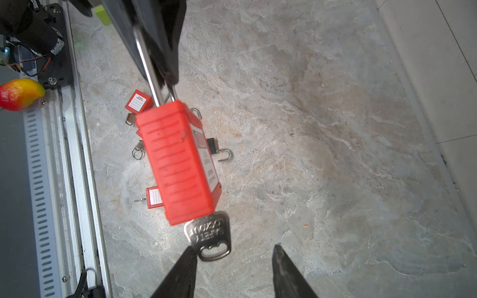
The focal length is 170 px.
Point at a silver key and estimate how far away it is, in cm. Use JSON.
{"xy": [210, 236], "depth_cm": 8.8}
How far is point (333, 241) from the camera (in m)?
0.34
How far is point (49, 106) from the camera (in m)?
0.38
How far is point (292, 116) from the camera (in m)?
0.37
